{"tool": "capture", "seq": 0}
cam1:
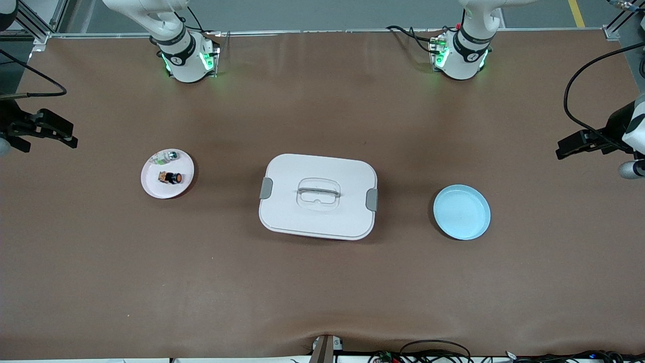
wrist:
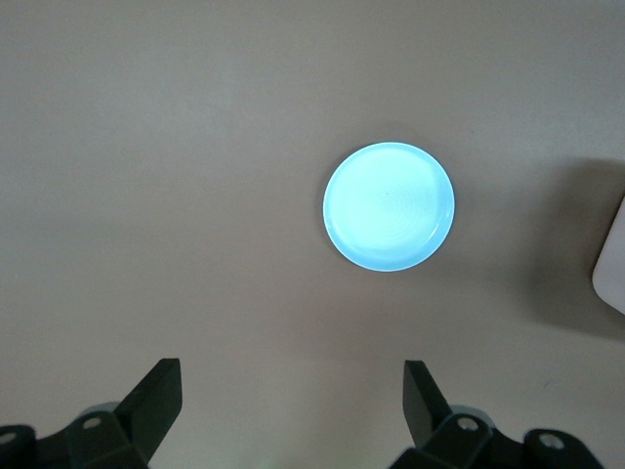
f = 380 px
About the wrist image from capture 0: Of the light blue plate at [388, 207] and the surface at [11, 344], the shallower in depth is the light blue plate at [388, 207].
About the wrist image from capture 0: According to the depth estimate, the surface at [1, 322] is 631 mm from the camera.
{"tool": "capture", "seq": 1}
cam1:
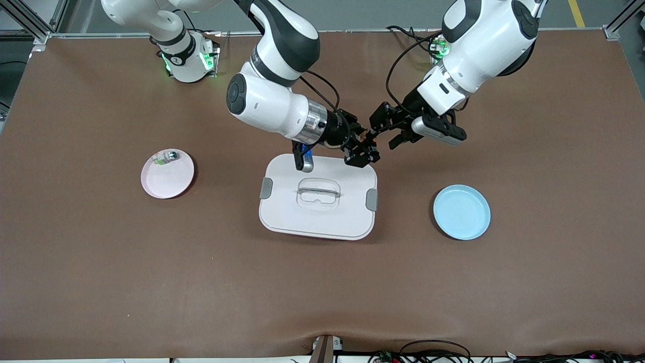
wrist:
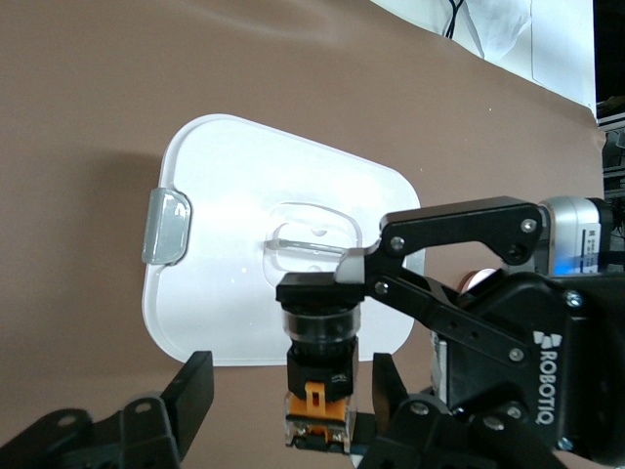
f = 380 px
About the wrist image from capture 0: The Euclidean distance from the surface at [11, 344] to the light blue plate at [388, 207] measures 669 mm.
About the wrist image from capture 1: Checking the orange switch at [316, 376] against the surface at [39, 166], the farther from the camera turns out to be the surface at [39, 166].
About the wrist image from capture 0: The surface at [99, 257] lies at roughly 596 mm from the camera.
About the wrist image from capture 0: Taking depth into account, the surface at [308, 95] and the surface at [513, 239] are 364 mm apart.
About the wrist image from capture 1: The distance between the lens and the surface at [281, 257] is 382 mm.
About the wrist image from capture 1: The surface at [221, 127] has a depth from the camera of 352 mm.
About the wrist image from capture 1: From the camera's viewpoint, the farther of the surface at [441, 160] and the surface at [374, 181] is the surface at [441, 160].
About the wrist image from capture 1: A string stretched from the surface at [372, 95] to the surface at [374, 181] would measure 281 mm.
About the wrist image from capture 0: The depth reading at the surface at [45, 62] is 533 mm.
